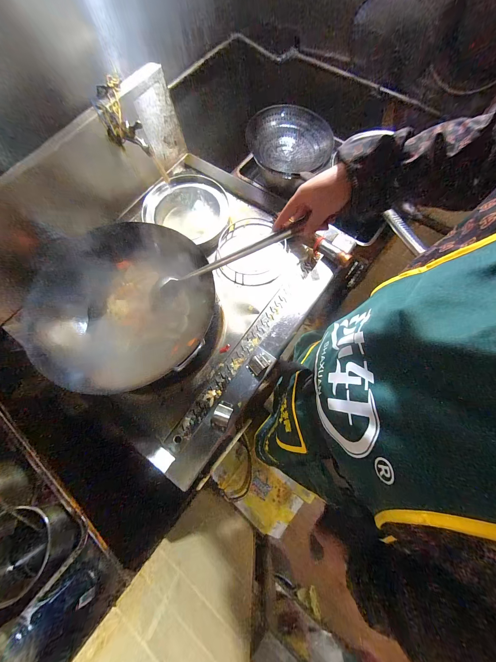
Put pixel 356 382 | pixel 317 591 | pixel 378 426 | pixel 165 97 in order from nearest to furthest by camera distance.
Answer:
1. pixel 378 426
2. pixel 356 382
3. pixel 165 97
4. pixel 317 591

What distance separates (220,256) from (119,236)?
345mm

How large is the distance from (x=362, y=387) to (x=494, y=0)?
119.3 cm

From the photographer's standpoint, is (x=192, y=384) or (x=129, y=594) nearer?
(x=129, y=594)

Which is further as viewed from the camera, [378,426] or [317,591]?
[317,591]

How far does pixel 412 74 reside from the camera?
0.839 metres

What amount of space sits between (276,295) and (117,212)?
67.8 cm

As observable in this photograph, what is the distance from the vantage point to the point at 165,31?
3.062 feet

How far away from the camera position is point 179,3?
37.35 inches

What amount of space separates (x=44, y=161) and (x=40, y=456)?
2.630ft

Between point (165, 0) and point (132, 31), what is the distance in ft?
0.607

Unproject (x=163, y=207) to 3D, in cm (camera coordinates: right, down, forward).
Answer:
(-31.9, -47.0, 90.6)

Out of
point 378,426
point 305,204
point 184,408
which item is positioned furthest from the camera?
point 184,408

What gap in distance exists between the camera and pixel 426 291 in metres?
0.210

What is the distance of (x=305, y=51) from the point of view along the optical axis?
104.0cm

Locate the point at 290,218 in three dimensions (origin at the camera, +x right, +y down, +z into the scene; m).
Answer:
(0.078, -0.208, 0.440)

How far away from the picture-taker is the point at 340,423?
255 mm

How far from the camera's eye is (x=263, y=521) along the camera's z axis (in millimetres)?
1147

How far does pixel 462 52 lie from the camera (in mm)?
752

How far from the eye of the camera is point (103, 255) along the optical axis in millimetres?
669

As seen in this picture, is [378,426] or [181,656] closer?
[378,426]

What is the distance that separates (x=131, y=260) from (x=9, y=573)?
0.720m

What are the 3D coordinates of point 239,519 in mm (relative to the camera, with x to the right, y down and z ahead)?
(-38, 845, 1070)
